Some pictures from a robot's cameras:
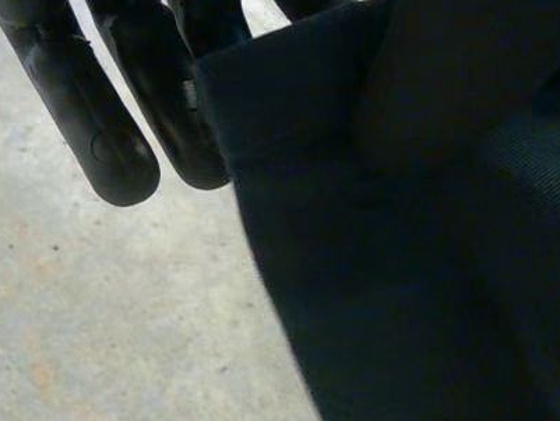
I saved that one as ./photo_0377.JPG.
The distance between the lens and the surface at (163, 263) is 76 cm.
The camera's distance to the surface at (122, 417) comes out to 70 cm.
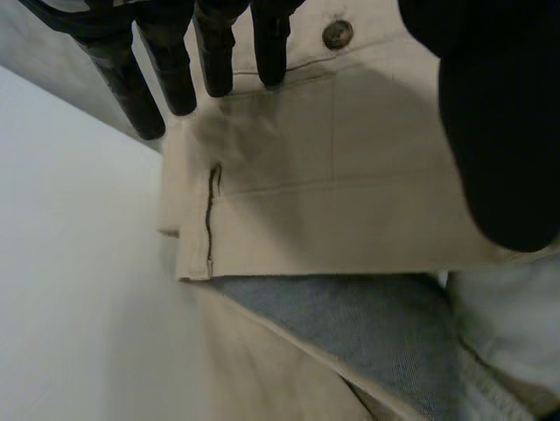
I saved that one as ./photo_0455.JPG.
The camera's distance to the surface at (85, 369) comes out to 30 cm.
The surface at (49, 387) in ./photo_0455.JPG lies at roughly 28 cm from the camera.
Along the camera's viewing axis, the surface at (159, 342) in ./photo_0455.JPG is 36 cm out.
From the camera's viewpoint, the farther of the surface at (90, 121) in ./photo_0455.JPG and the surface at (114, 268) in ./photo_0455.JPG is the surface at (90, 121) in ./photo_0455.JPG.
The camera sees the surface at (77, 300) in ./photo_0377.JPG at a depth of 72 cm.
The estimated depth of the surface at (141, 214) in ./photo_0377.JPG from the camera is 77 cm.
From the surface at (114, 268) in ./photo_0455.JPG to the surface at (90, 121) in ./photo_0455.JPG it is 22 cm.
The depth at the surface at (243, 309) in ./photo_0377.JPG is 75 cm.
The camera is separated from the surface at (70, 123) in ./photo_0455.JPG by 44 cm.
